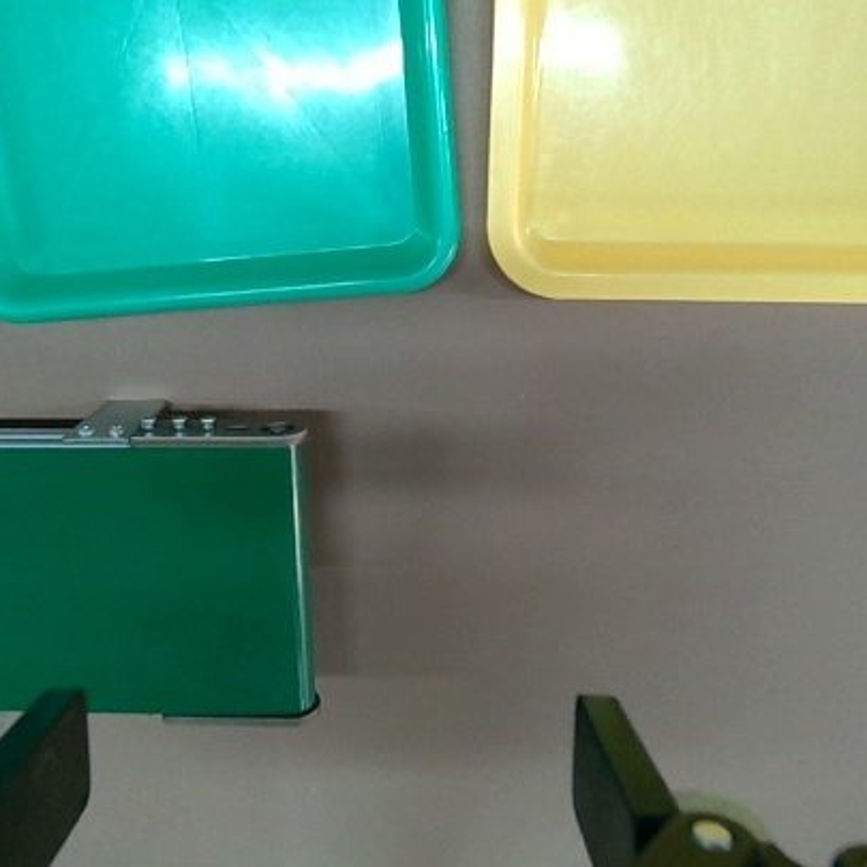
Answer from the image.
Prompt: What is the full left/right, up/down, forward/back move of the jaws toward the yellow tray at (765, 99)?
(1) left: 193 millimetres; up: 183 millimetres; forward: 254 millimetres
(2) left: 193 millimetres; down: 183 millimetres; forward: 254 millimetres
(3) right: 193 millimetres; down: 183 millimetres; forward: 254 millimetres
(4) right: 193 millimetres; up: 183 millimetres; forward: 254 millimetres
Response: (4) right: 193 millimetres; up: 183 millimetres; forward: 254 millimetres

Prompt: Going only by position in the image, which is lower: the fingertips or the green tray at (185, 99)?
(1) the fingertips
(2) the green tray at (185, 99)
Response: (1) the fingertips

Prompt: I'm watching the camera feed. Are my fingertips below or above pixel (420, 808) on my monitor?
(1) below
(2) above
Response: (2) above

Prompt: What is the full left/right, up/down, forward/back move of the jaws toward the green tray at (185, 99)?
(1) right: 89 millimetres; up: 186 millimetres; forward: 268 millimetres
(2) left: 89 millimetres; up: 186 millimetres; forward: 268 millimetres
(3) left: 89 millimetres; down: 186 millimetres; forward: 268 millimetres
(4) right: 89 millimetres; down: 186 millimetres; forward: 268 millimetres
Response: (2) left: 89 millimetres; up: 186 millimetres; forward: 268 millimetres

